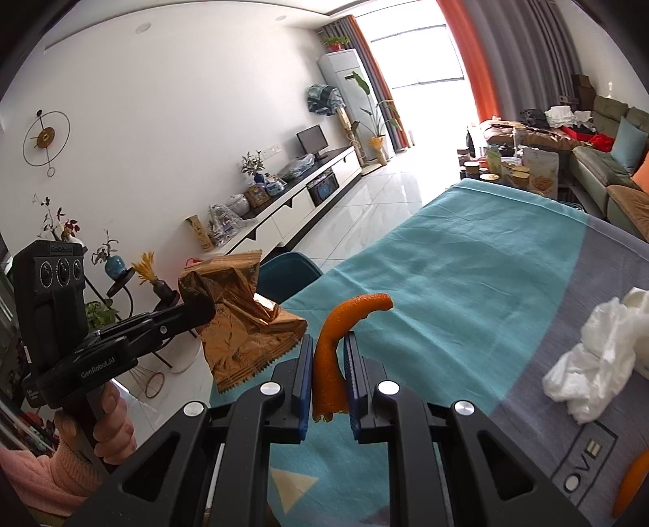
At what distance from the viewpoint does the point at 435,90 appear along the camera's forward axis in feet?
8.723

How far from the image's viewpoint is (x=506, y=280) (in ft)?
0.611

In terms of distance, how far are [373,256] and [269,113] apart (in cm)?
254.7

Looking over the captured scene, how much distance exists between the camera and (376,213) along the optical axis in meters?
2.005

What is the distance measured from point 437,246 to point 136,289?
1.744 m

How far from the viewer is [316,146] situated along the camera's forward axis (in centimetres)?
258.1

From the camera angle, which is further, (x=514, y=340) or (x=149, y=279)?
(x=149, y=279)

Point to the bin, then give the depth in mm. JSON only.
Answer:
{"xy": [290, 276], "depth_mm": 454}

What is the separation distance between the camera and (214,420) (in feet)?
0.208

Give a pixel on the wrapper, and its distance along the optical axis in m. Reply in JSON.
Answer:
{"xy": [239, 320], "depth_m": 0.139}

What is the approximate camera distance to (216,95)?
1.588m

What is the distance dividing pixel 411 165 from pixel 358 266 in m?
2.964

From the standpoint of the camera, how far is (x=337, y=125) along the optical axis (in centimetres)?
291.7

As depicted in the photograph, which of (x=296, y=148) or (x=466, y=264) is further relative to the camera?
(x=296, y=148)

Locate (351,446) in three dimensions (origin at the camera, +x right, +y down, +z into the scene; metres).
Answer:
(0.016, 0.109, 0.137)

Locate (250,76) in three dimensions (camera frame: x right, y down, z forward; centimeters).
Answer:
(-78.7, -206.8, 180.4)

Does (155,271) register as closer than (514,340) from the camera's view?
No

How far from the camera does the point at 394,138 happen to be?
319.3 cm

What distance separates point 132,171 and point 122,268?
727 millimetres

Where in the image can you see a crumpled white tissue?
(596, 372)
